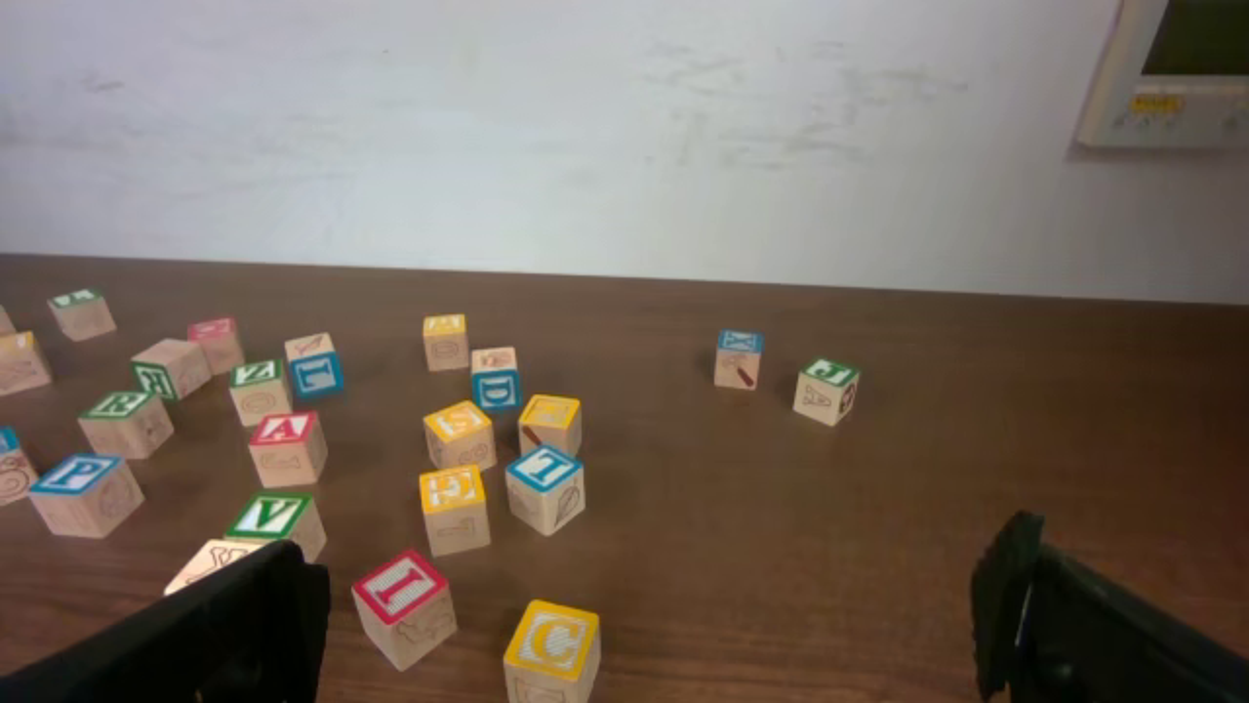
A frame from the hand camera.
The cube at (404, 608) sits 0.256 m from the camera.
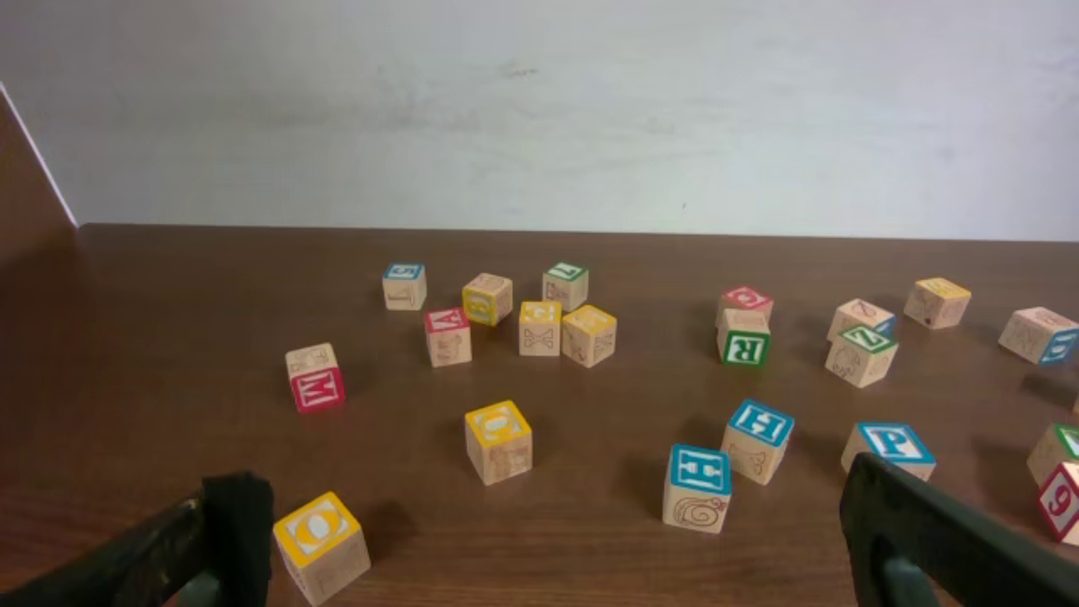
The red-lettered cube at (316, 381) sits 0.355 m from the camera.
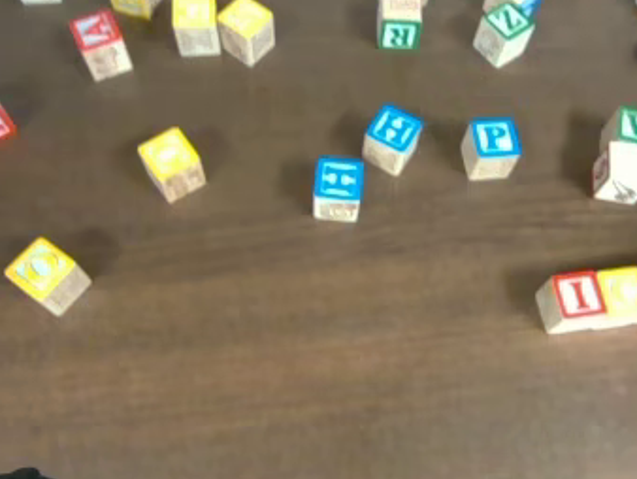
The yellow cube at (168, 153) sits 0.396 m from the camera.
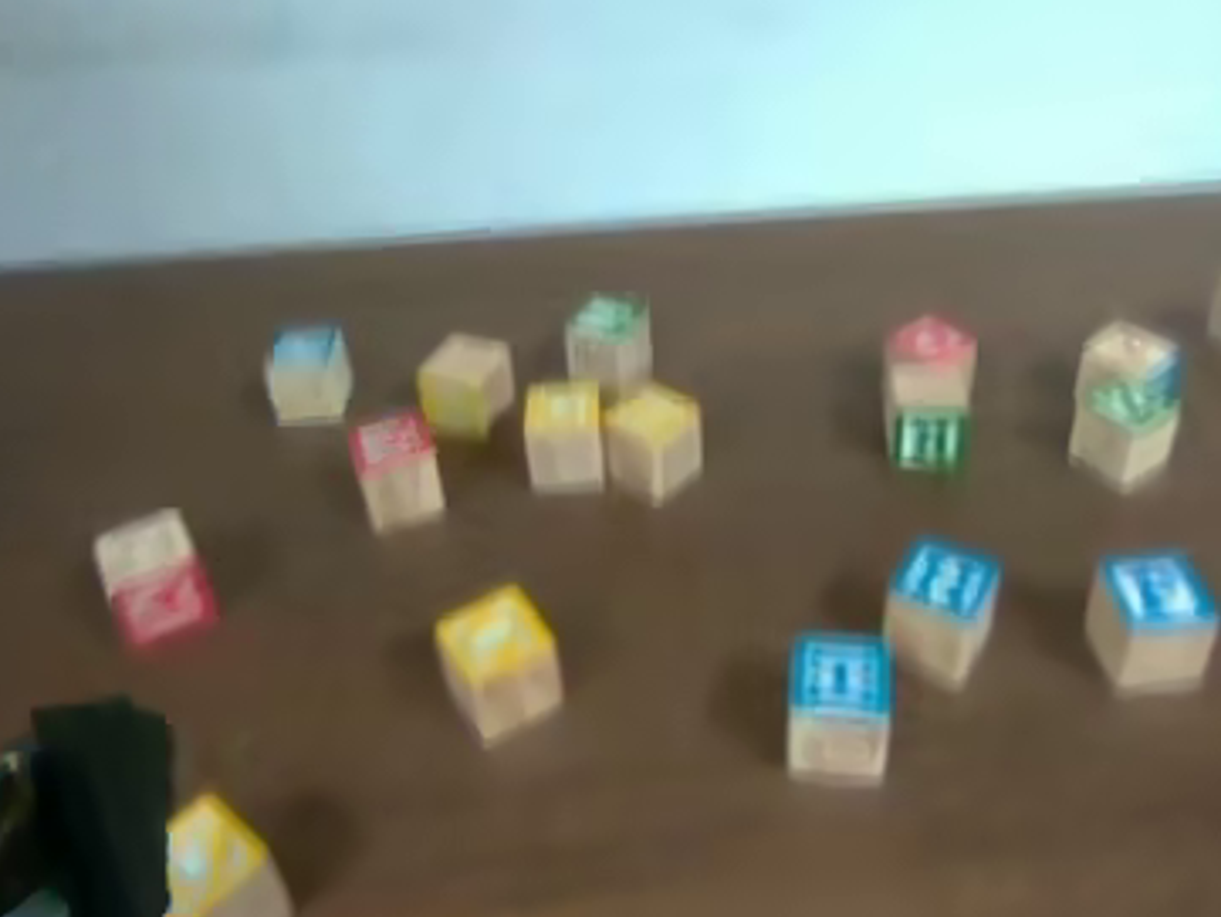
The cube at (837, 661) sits 0.344 m from the camera.
